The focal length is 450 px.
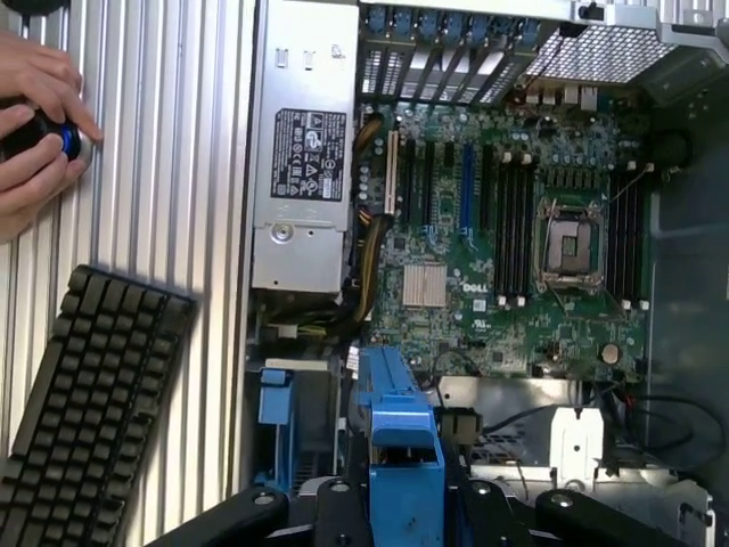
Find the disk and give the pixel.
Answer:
(400, 456)

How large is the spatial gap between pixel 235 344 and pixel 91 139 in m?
0.321

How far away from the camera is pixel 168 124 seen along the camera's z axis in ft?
1.572

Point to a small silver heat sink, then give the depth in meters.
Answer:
(424, 285), 0.465 meters

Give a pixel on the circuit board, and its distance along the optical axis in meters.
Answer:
(513, 228), 0.477 meters

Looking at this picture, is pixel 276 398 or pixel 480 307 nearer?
pixel 276 398

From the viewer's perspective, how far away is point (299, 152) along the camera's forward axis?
32.0 cm

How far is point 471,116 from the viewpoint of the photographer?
48.0 centimetres

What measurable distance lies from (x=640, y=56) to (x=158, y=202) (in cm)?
48.2

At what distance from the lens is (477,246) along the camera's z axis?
0.476 metres

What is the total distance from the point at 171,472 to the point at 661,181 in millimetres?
613

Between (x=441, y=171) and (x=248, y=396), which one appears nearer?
(x=248, y=396)

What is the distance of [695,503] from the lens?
1.227ft

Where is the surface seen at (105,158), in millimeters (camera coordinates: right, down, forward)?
(-278, -129, 477)

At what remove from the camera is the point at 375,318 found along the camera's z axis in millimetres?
469

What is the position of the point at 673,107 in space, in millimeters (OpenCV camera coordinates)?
(312, -172, 446)

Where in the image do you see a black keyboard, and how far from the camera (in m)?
(91, 410), 0.439 m

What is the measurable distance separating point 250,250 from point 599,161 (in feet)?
1.289

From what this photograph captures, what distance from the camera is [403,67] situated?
407 millimetres

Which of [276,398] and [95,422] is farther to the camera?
[95,422]

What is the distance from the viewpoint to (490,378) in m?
0.483
